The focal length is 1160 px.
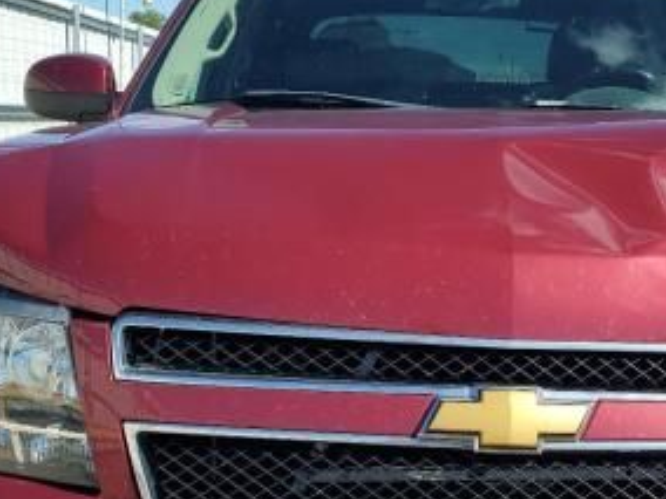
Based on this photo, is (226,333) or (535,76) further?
(535,76)

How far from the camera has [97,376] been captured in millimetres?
1732

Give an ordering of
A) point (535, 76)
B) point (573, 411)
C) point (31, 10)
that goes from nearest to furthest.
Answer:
point (573, 411)
point (535, 76)
point (31, 10)

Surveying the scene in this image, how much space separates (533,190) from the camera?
1.74 meters

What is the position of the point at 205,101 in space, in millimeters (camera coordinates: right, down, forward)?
(-315, -364, 2957)

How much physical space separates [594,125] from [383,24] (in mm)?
1333

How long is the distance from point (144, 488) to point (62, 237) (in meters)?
0.40

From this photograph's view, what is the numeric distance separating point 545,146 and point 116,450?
808mm

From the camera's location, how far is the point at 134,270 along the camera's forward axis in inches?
68.4

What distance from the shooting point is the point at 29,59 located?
1224 centimetres

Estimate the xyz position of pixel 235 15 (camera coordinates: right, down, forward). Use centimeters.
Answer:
(-27, -66, 341)

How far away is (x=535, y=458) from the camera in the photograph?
165cm

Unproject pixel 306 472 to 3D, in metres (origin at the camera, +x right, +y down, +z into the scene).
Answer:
(-0.04, 0.33, 1.69)

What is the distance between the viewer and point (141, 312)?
1730mm

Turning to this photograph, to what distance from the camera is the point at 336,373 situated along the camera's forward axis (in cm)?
168

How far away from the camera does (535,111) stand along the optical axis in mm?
2695

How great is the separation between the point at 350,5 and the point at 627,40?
78cm

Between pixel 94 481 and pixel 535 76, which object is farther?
pixel 535 76

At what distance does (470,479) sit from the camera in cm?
166

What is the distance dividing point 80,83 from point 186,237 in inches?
69.5

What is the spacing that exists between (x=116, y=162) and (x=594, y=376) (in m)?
0.82

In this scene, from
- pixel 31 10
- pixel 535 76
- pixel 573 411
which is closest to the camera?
pixel 573 411

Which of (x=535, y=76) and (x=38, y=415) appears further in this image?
(x=535, y=76)
